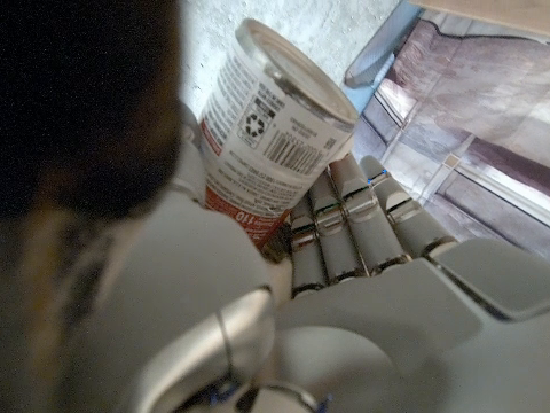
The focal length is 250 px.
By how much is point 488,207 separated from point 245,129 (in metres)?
0.512

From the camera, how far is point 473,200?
0.439 metres

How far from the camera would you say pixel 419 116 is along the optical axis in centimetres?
58.6

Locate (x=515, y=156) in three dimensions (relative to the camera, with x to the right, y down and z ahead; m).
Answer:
(0.414, -0.079, 0.397)

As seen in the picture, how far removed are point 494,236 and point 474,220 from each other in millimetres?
40

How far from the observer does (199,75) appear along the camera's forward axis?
612 millimetres

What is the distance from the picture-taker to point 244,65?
8.7cm

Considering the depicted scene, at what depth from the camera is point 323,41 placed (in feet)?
2.112

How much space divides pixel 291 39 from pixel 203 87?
0.236m

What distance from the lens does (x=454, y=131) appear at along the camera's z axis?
0.500m

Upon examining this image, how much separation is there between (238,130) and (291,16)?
0.628 metres

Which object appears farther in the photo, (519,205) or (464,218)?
(464,218)

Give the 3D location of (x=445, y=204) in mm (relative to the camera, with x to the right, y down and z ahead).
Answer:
(346, -3, 481)

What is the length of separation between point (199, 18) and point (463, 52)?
570 millimetres

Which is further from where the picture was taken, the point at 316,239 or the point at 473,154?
the point at 473,154

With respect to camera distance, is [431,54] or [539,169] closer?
[539,169]

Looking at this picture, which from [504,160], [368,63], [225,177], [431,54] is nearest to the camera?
[225,177]

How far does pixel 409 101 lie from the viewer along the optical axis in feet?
2.067

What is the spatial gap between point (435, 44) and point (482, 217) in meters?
0.414

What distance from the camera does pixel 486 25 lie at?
48.4 cm

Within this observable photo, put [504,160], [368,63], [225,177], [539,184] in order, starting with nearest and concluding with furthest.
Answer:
[225,177]
[539,184]
[504,160]
[368,63]

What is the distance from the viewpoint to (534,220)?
1.188 feet

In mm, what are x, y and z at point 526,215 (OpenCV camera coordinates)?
(410, 13, 371)
